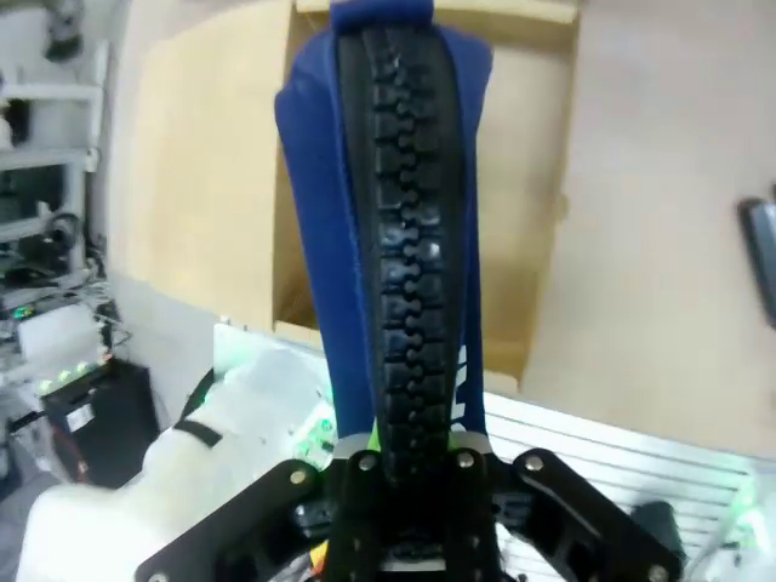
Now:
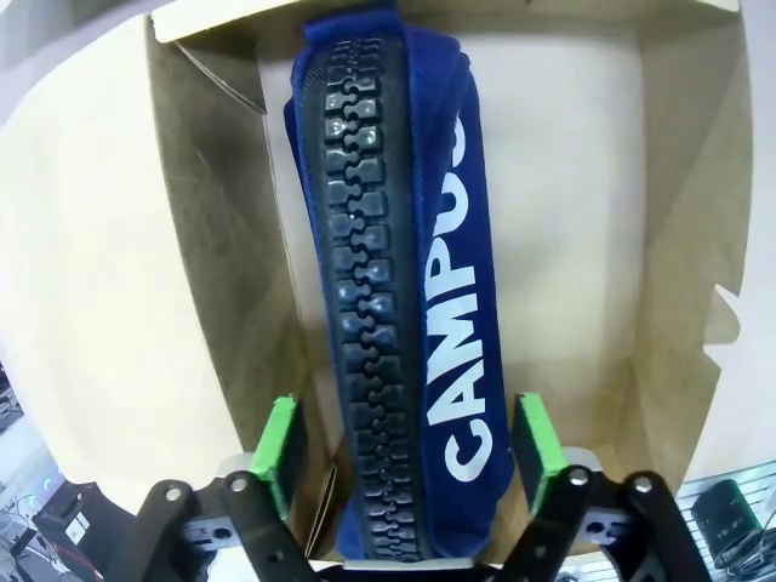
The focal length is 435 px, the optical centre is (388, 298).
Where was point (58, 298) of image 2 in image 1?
[193, 133]
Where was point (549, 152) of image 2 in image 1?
[499, 119]
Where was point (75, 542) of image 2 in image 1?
[72, 430]
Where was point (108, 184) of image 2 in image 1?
[252, 72]
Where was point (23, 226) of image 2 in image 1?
[184, 90]
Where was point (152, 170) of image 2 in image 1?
[278, 69]
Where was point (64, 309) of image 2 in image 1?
[195, 139]
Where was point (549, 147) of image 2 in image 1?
[500, 117]
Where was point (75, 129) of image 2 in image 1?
[241, 43]
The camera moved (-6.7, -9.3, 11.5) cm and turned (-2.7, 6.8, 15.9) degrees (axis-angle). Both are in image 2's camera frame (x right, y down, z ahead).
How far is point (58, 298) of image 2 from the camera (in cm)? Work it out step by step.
Same point in image 1: (193, 133)
Lens distortion: too large to triangulate
Depth by eye ≈ 16.2 cm
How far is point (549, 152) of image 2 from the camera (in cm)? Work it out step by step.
Same point in image 1: (499, 119)
Lens distortion: too large to triangulate
Depth by eye ≈ 18.1 cm
